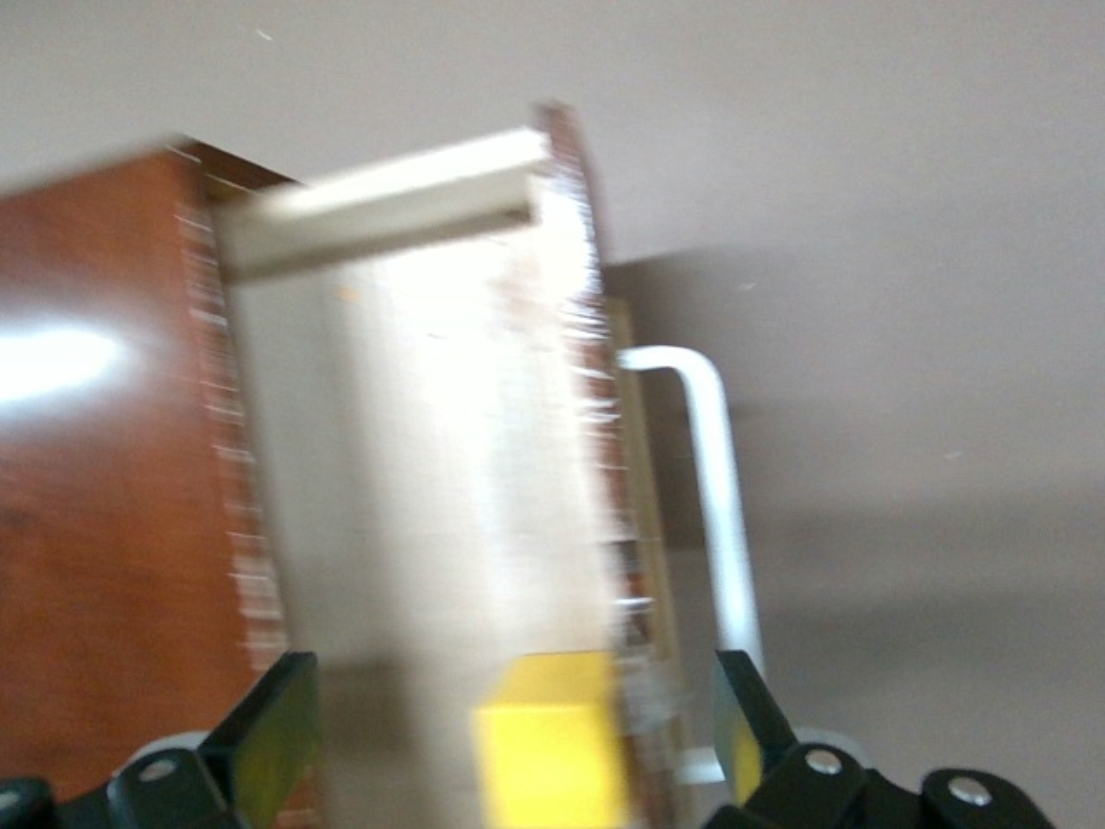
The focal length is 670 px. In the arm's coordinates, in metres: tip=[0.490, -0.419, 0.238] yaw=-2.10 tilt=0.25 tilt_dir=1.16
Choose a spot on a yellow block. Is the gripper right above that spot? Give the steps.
Yellow block: pixel (549, 759)
Going straight down, the gripper lands at: (643, 477)
Gap right in the image ≈ -0.007 m
Gap up in the image ≈ -0.057 m
Image right, in the arm's axes = (cos(yaw), sin(yaw)) = (cos(-2.10), sin(-2.10)) = (-0.505, -0.863)
Image up, in the arm's axes = (-sin(yaw), cos(yaw)) = (0.863, -0.505)
Move = gap right × image right + gap up × image up = -0.007 × (-0.505, -0.863) + (-0.057) × (0.863, -0.505) = (-0.046, 0.035) m
Target = tip + move = (0.490, -0.419) + (-0.046, 0.035) = (0.444, -0.384) m
Length of the move = √((-0.046)² + 0.035²) = 0.058 m
Lined up (within 0.02 m)? 0.058 ≥ 0.02, so no
